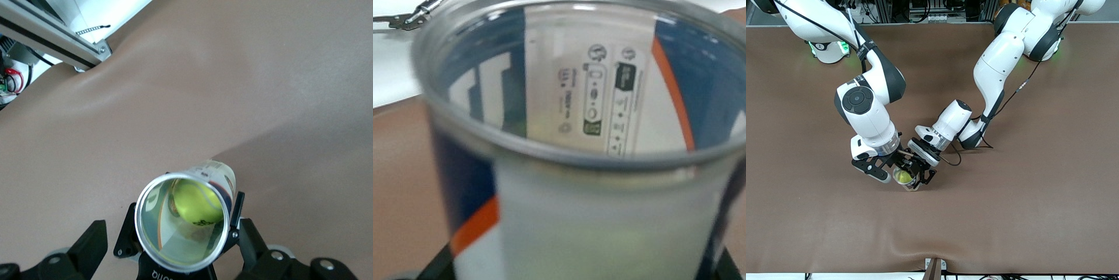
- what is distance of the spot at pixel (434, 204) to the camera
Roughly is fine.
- 317 mm
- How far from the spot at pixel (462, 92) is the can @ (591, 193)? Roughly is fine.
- 62 mm
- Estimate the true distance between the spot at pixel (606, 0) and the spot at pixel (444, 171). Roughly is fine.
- 82 mm
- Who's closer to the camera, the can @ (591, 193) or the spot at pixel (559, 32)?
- the can @ (591, 193)
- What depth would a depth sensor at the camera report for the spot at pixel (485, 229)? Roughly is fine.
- 94 mm
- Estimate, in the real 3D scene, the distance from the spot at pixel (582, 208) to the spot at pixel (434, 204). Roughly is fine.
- 256 mm
